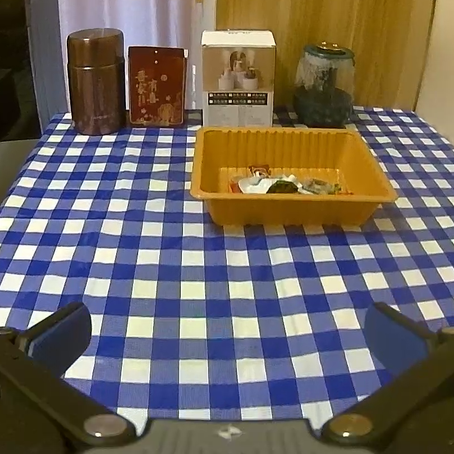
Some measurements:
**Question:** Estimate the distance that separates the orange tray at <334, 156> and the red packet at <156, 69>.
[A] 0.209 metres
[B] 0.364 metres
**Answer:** B

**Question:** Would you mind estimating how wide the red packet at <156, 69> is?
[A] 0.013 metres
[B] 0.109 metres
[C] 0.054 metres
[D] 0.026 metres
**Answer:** B

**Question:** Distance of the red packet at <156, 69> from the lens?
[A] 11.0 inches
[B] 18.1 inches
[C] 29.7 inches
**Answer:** C

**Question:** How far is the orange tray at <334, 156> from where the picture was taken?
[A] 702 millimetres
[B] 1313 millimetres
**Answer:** A

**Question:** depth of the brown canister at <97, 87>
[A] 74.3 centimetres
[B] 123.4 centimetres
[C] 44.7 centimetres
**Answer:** A

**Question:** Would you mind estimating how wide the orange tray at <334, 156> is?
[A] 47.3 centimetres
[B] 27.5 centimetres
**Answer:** B

